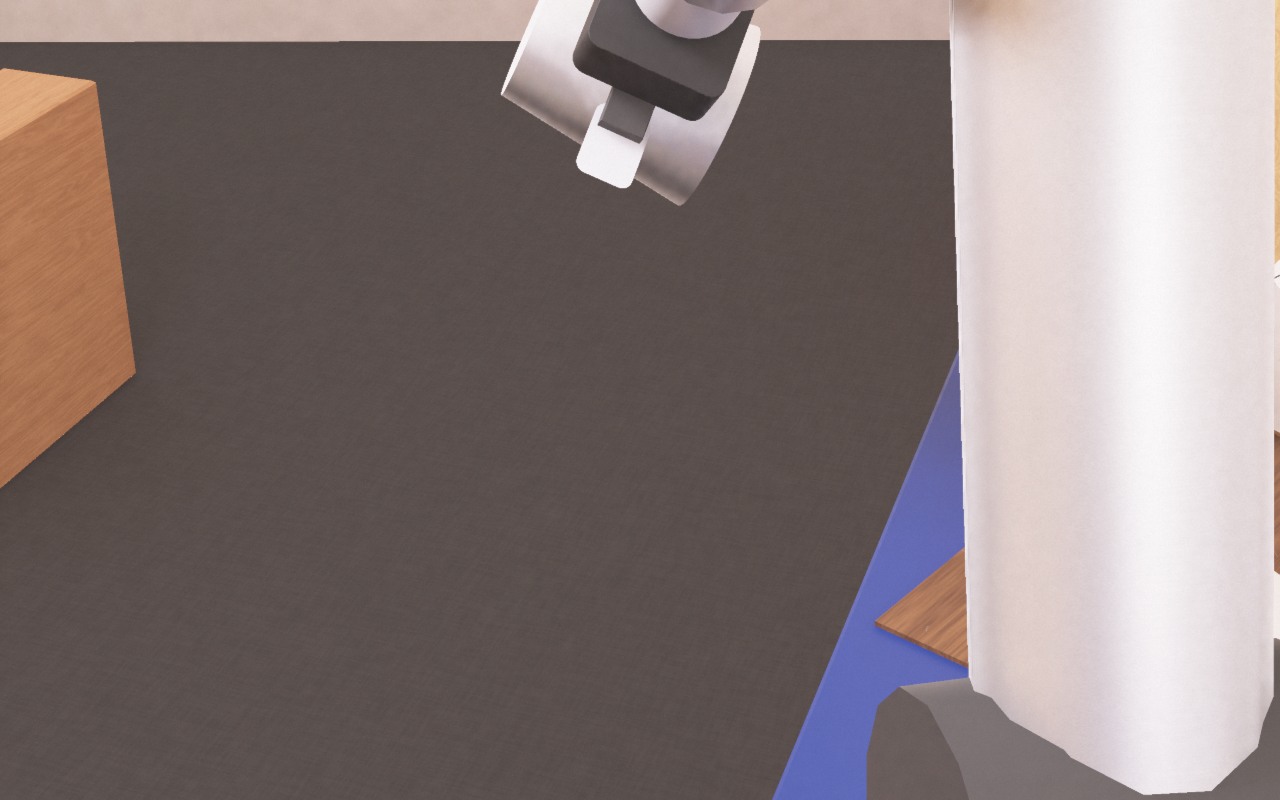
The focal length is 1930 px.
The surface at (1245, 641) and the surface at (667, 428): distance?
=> It's about 235.0 cm.
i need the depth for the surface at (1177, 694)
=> I'd estimate 37.2 cm.
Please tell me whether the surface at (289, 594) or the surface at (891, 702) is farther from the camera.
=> The surface at (289, 594) is further.
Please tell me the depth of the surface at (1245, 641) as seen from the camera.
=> I'd say 37.7 cm.
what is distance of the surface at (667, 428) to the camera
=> The surface at (667, 428) sits about 272.6 cm away.
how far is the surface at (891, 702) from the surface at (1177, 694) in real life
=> 6.5 cm or so.
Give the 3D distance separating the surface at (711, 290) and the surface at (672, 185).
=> 226.4 cm
